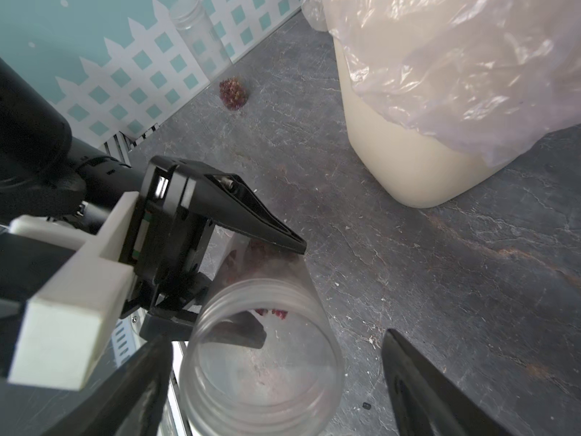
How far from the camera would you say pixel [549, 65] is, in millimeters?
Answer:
100mm
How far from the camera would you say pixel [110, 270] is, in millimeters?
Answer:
87mm
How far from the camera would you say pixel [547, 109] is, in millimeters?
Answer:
109mm
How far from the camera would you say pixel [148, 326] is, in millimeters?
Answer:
149mm
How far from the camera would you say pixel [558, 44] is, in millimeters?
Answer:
97mm
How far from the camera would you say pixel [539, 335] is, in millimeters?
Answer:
270mm
